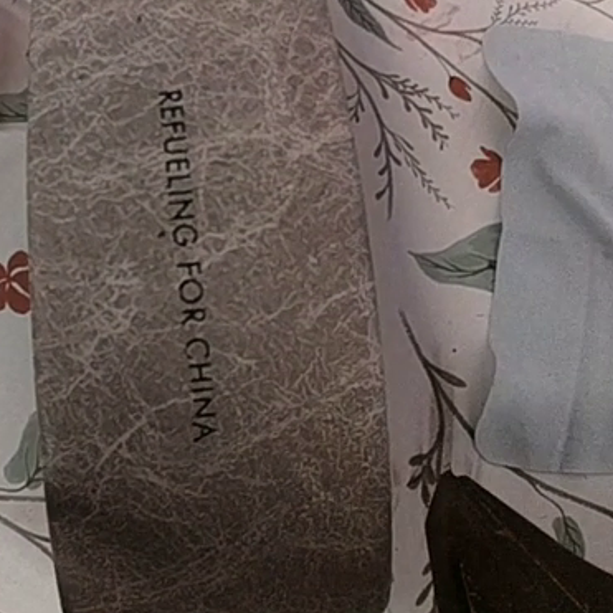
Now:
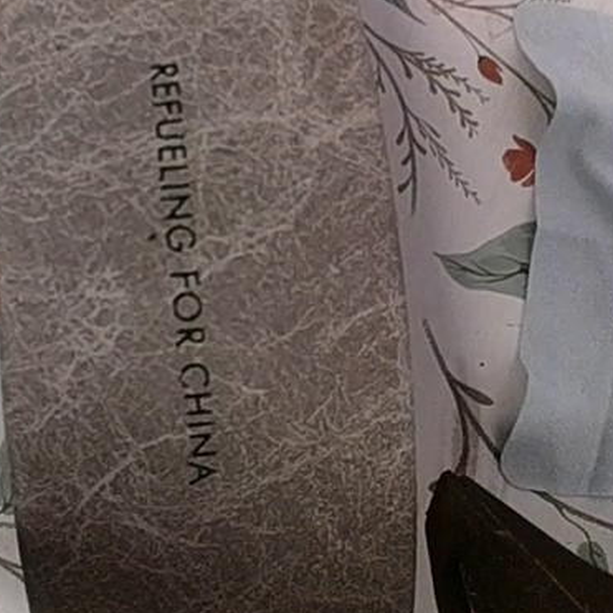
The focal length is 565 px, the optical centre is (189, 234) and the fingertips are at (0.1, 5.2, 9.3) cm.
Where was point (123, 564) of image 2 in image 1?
[136, 514]
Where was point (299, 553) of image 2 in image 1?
[288, 502]
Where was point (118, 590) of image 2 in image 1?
[132, 538]
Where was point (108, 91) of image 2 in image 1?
[123, 114]
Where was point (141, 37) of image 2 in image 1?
[150, 68]
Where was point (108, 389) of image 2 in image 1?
[124, 360]
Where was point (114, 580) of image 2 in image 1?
[129, 529]
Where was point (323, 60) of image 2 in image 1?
[303, 86]
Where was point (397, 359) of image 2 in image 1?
[367, 334]
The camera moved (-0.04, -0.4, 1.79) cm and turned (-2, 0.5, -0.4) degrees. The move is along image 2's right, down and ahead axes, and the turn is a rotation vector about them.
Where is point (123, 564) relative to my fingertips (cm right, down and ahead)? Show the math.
Match in image 1: (136, 514)
Lens distortion: too large to triangulate
Depth by eye ~ 7.7 cm
Right of the camera ~ -1.0 cm
Down from the camera ~ 5.1 cm
From the fingertips = (right, down, depth) - fingertips = (-1.0, 5.1, 7.7) - (0.1, 5.2, 9.3) = (-1.1, -0.1, -1.6) cm
Would closing now pinch that exact spot? yes
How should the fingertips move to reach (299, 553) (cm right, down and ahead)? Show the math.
Match in image 1: (288, 502)
Lens distortion: too large to triangulate
Depth by eye ~ 7.6 cm
Right of the camera ~ 1.7 cm
Down from the camera ~ 4.9 cm
From the fingertips = (right, down, depth) - fingertips = (1.7, 4.9, 7.6) - (0.1, 5.2, 9.3) = (1.6, -0.3, -1.7) cm
Would closing now pinch that exact spot? maybe
